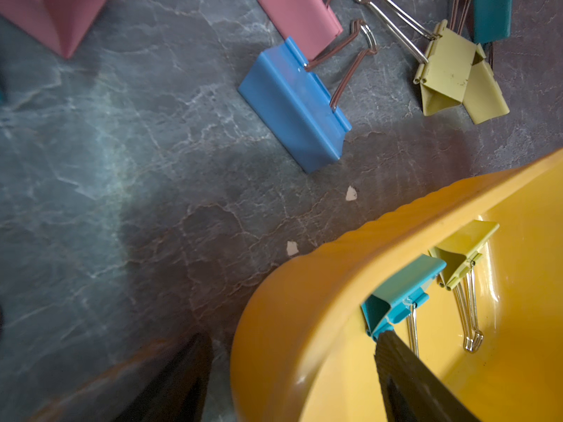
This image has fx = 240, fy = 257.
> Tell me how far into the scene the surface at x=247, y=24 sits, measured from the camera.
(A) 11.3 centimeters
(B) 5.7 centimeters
A
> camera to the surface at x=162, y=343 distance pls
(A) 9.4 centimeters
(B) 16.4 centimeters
A
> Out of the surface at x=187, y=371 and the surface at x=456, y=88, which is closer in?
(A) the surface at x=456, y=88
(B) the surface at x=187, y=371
B
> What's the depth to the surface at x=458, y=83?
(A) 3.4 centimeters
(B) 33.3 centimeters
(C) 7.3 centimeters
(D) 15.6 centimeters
D
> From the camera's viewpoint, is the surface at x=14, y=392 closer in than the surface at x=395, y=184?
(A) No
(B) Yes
B
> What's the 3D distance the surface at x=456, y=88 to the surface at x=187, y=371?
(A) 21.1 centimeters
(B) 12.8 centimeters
A
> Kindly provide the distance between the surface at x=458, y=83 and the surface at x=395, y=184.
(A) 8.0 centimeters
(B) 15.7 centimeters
A
